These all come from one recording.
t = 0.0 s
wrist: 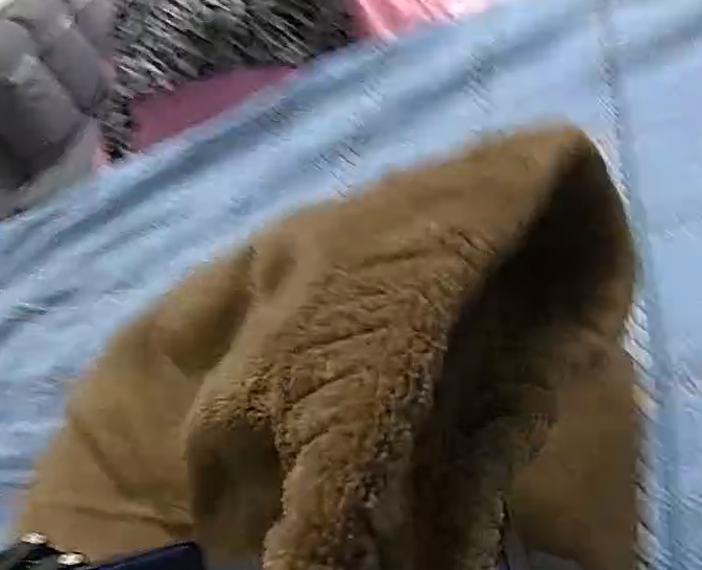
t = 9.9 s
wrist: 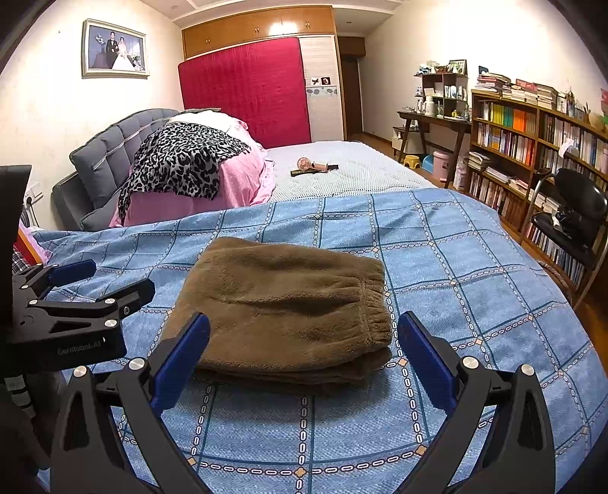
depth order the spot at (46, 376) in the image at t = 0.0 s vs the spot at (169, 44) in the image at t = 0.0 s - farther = The spot at (169, 44) in the image at t = 0.0 s.
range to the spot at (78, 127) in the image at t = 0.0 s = 161.2 cm.
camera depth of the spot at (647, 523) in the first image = 21.5 cm.
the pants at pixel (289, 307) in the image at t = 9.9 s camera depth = 26.3 cm.
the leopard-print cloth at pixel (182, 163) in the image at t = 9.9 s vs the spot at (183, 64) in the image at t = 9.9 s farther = The spot at (183, 64) in the image at t = 9.9 s.
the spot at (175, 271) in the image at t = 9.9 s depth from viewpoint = 46.6 cm.
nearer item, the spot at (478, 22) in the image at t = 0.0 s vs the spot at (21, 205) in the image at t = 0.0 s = The spot at (478, 22) in the image at t = 0.0 s.
